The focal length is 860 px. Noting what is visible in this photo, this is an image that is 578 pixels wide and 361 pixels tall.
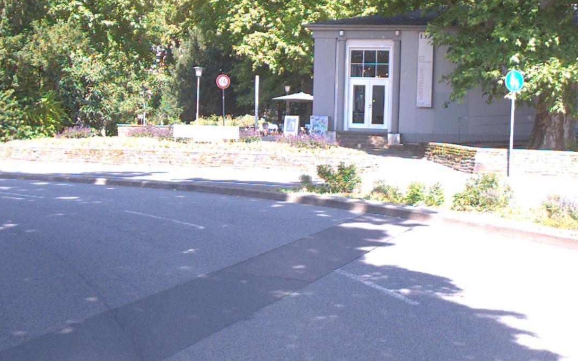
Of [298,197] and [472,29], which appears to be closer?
[298,197]

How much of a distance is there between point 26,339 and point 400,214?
30.0 feet

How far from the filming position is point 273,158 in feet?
86.5

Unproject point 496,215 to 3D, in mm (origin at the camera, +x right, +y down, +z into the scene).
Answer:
(3276, 524, 13501)

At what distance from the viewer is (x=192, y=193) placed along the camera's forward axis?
1914cm

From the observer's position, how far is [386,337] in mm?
6648

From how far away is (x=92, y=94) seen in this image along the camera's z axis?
117ft

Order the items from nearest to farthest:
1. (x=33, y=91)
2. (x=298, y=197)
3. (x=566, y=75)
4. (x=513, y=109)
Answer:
(x=298, y=197)
(x=566, y=75)
(x=33, y=91)
(x=513, y=109)

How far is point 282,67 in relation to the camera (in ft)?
231

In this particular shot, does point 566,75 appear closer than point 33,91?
Yes

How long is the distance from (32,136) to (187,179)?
13813mm

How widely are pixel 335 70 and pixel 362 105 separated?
7.57 meters

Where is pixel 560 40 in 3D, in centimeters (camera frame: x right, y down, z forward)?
(934, -459, 2916)

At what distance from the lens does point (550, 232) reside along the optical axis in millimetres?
11718

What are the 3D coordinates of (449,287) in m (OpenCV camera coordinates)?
(1.58, 1.00, 8.48)

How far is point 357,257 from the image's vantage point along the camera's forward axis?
1051cm

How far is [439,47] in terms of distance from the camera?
121ft

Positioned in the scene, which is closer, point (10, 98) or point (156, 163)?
point (156, 163)

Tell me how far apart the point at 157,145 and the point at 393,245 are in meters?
18.2

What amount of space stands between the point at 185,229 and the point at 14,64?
20861mm

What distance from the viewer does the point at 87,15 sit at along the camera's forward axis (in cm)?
3723

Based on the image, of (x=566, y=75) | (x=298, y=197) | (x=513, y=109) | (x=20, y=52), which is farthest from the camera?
(x=513, y=109)

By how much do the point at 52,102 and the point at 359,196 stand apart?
21032 millimetres
